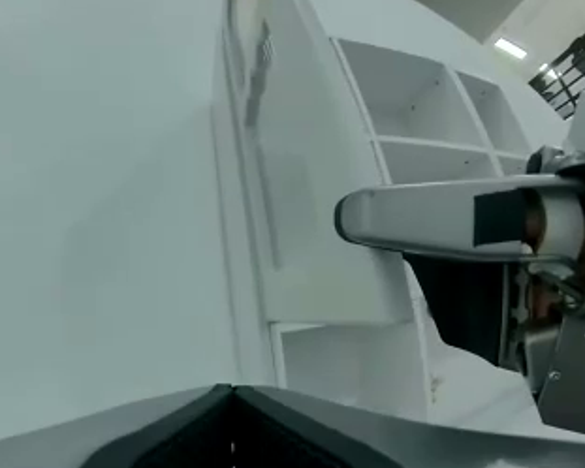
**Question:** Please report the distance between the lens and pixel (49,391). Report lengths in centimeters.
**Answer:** 43.4 cm, roughly.

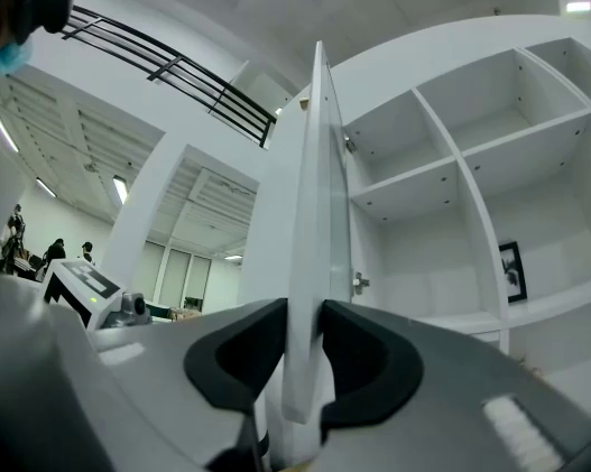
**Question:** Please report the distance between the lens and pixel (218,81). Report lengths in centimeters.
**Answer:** 155.4 cm, roughly.

